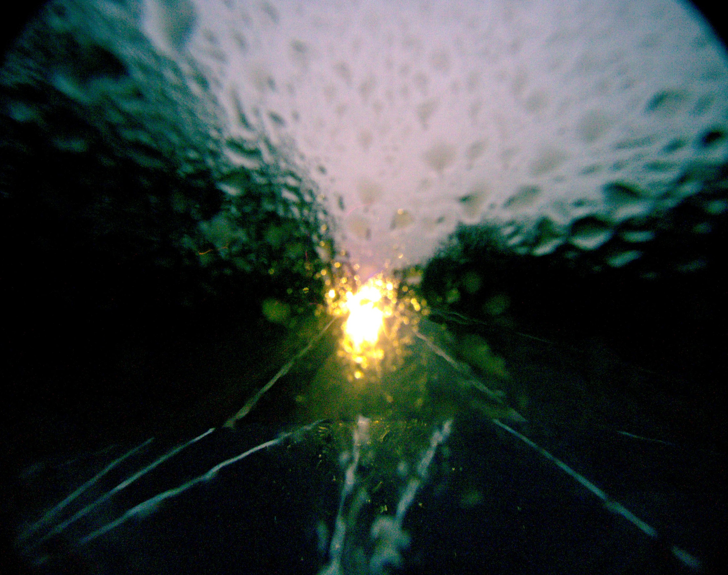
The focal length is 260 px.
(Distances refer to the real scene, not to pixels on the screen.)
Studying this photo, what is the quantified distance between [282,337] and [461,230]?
30028 millimetres

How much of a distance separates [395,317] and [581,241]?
2477cm

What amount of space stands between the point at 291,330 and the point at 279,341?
2088mm

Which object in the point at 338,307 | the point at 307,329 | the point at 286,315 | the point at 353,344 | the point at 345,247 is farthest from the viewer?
the point at 345,247

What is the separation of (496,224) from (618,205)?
1102 centimetres

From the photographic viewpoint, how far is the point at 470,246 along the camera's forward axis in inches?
1355

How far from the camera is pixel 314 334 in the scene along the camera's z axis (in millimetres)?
9898

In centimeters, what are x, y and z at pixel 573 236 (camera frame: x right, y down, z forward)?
(2206, -567, 2713)

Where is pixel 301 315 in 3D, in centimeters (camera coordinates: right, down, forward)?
(-447, 179, 1785)

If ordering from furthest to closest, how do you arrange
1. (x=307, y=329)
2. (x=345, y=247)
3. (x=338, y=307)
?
(x=345, y=247)
(x=338, y=307)
(x=307, y=329)

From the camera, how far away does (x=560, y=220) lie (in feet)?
76.0

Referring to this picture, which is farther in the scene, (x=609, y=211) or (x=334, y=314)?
(x=609, y=211)

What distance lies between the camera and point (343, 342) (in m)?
7.98

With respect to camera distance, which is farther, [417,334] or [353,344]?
[417,334]

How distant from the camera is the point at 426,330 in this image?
9944 mm

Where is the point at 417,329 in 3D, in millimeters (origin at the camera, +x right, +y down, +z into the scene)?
(1997, 1518, 9867)

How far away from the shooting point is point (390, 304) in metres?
25.1

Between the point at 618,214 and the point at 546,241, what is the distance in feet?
36.2

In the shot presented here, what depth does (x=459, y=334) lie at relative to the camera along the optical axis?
8933 mm

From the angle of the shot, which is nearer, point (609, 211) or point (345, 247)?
point (609, 211)

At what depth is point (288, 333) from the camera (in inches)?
426

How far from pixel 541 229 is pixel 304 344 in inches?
1067

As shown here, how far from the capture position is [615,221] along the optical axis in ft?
84.0
